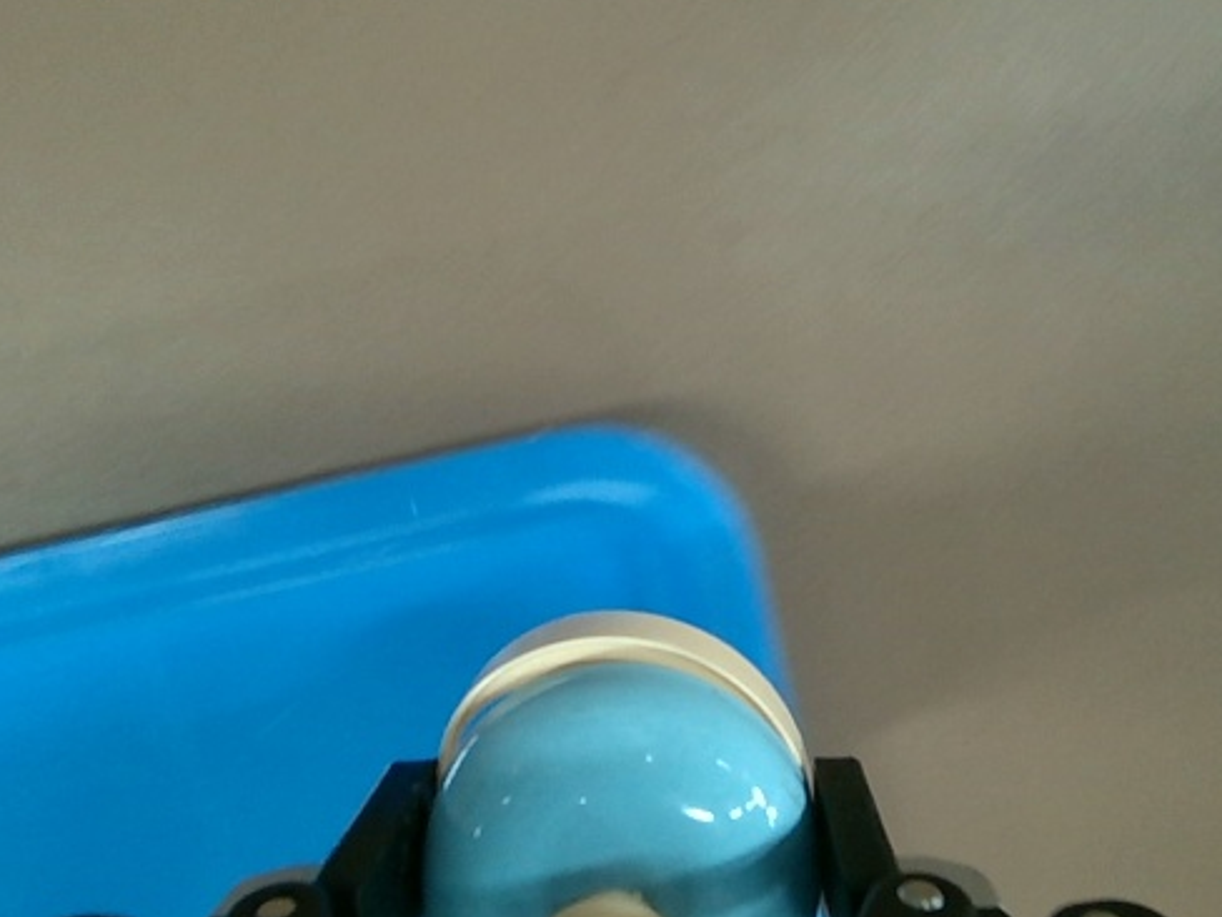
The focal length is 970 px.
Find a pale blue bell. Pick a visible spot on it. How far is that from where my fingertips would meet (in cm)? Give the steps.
Where the fingertips would meet: pixel (623, 800), depth: about 16.4 cm
Pale blue bell: pixel (619, 808), depth: about 12.1 cm
Ahead = object depth - fingertip depth = 12.1 - 16.4 = -4.3 cm
Right of the fingertips: about 0.2 cm
Down from the fingertips: about -1.5 cm
Distance = sqrt(ahead^2 + right^2 + down^2) = sqrt((-4.3)^2 + 0.2^2 + (-1.5)^2) = 4.6 cm
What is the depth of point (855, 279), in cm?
23.4
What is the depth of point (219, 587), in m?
0.225
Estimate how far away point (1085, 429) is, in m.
0.242
